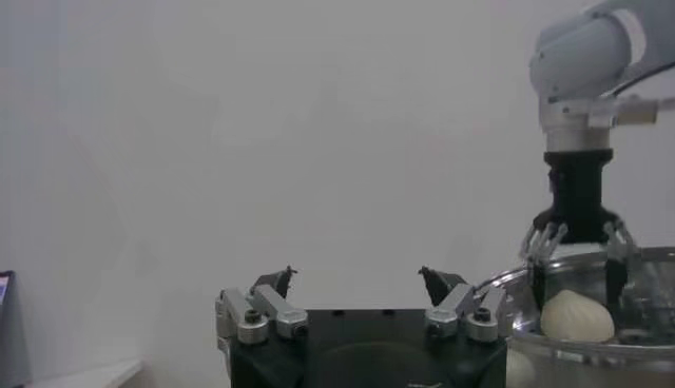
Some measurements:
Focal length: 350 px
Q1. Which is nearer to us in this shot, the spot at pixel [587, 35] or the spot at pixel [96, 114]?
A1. the spot at pixel [587, 35]

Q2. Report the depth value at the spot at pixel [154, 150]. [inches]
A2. about 26.6 inches

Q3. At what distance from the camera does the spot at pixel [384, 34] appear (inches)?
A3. about 25.8 inches

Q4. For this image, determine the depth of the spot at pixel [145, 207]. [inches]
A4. about 26.8 inches

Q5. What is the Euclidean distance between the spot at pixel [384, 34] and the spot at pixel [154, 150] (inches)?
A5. about 19.6 inches

